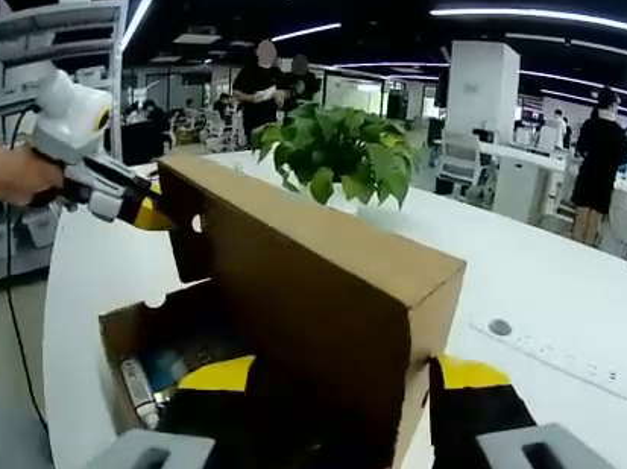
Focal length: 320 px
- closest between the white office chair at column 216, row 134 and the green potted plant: The green potted plant.
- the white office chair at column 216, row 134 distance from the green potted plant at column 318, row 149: 5545 mm.
